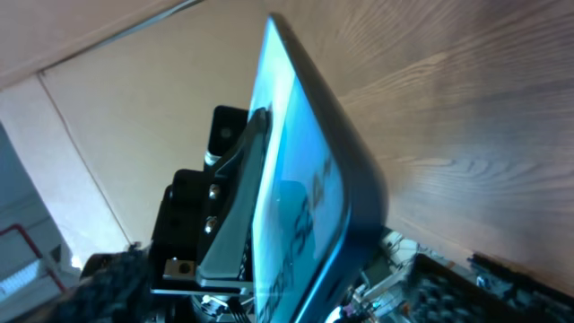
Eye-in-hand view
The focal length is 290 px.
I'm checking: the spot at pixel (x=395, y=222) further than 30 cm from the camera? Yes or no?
yes
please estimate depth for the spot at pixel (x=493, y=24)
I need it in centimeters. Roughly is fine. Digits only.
29
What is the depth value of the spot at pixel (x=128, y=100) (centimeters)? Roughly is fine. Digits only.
84
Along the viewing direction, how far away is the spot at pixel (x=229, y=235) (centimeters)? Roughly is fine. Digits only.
14
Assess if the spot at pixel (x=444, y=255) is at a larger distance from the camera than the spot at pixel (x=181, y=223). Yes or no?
yes
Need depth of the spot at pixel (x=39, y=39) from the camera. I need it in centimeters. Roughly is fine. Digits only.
68
